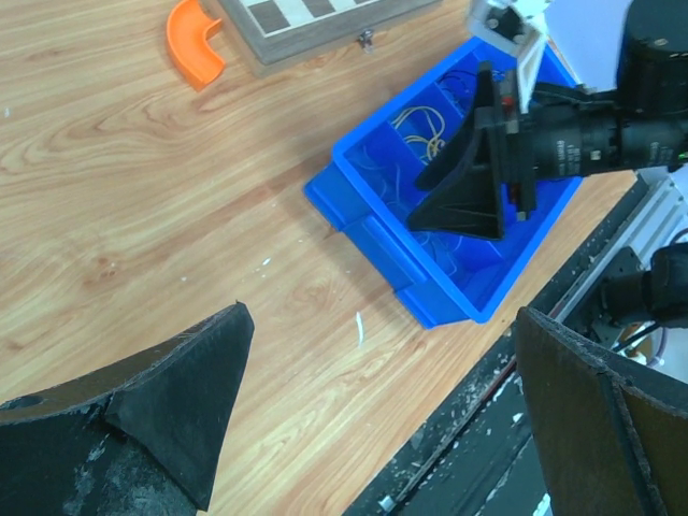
Prompt: How far away from the viewer does the point at 457,411 sit (cm)?
Response: 46.8

Prompt: The point at 457,411 from the point at 36,139, distance (cm)?
Response: 43.8

Prompt: Tell me if the point at 10,172 is nearer to the camera than 15 cm. Return a boolean.
Response: False

Prompt: How far do you reckon the point at 675,134 is from the point at 10,172 (cm)?
Response: 45.9

Prompt: Let me know the depth of the point at 132,411. Report lengths in cm.
Response: 8.3

